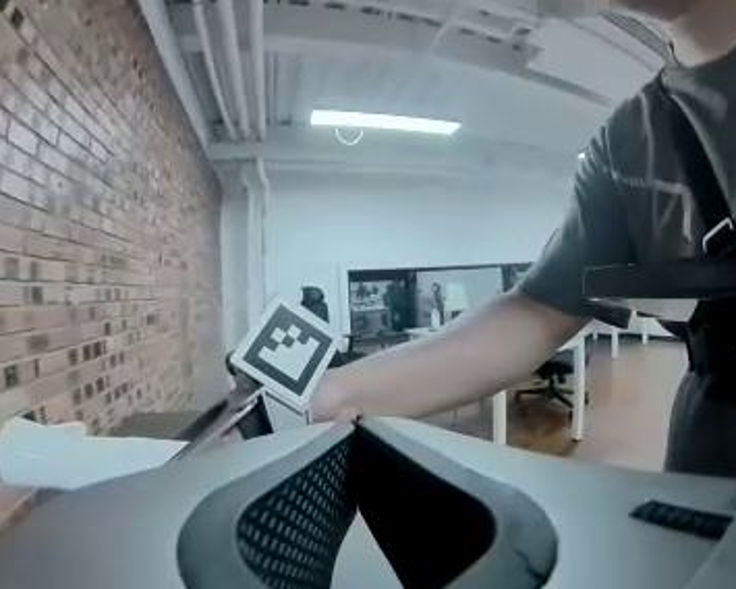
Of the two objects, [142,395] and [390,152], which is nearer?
[142,395]

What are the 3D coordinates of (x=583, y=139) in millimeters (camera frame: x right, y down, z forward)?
(2693, -1842, 3151)

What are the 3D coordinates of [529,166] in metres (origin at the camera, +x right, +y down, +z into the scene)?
(2.073, -1.581, 3.528)

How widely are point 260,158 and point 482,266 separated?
9.853ft

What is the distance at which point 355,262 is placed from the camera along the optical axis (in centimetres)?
357.1

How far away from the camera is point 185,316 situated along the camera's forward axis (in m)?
1.89

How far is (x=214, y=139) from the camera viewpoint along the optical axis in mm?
2481

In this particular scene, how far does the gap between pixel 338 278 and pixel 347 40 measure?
2.40m

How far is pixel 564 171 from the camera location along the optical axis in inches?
146.03

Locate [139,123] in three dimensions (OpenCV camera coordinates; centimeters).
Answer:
(-103.5, -74.4, 109.5)

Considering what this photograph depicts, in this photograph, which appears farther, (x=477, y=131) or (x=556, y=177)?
(x=556, y=177)

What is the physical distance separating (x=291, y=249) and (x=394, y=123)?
69.80 inches

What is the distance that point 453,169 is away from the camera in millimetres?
3260

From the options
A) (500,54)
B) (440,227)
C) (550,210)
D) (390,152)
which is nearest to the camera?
(500,54)

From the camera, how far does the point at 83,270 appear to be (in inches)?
31.03

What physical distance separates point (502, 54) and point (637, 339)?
15.624ft

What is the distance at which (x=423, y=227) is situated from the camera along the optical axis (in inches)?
148.90

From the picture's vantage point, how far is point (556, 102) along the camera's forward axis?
229.7 cm

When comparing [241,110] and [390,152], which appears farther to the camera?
[390,152]

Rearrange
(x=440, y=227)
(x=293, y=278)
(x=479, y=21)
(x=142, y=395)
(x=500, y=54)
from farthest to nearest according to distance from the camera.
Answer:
(x=440, y=227) > (x=293, y=278) > (x=500, y=54) > (x=479, y=21) > (x=142, y=395)

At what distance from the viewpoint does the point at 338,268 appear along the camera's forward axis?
11.553 ft

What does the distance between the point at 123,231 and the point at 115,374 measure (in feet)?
1.82

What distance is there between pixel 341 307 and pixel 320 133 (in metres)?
1.88
